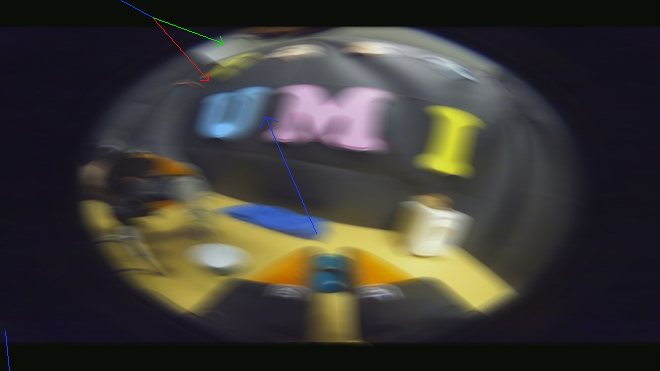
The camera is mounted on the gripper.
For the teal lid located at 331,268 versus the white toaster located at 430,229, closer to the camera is the teal lid.
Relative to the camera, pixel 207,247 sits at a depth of 18.5 centimetres.
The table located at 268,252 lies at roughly 29.1 centimetres from the camera.
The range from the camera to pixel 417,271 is 27.0 centimetres.
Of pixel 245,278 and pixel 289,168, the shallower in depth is pixel 245,278.
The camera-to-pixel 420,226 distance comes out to 33.6 centimetres.
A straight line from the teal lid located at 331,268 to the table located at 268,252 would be 22.7 centimetres long.
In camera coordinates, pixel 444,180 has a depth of 44.9 centimetres.
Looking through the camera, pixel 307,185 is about 52.6 centimetres away.
